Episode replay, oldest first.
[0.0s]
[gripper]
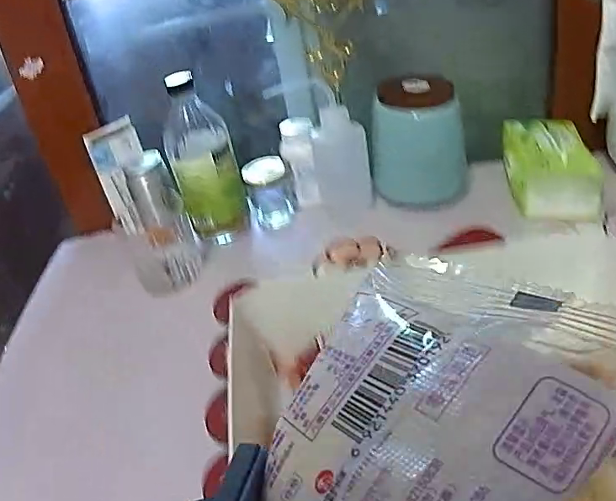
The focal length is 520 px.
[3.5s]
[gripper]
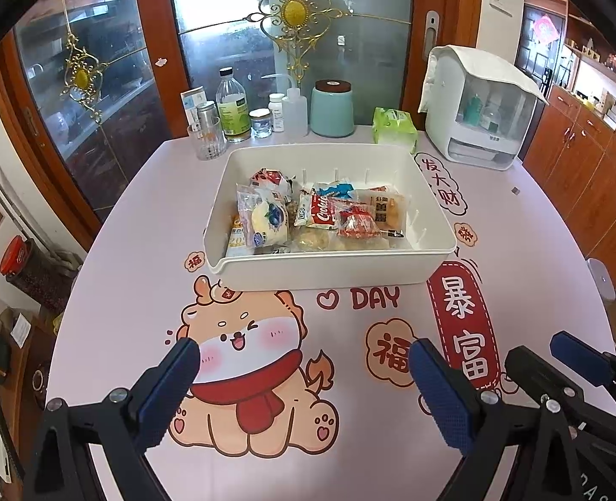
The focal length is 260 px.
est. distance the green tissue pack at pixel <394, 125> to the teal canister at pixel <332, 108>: 14.9 cm
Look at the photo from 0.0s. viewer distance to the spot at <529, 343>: 8.8 cm
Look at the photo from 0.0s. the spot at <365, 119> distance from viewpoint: 65.4 cm
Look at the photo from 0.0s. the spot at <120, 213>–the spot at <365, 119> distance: 33.1 cm
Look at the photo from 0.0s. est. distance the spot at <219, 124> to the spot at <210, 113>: 1.8 cm
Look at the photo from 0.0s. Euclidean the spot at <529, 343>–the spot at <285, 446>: 5.4 cm
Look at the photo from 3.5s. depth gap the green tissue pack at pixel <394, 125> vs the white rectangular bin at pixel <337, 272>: 22.3 cm
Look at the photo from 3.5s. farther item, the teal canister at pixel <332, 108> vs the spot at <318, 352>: The teal canister at pixel <332, 108>
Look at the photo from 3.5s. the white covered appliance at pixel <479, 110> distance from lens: 45.2 cm
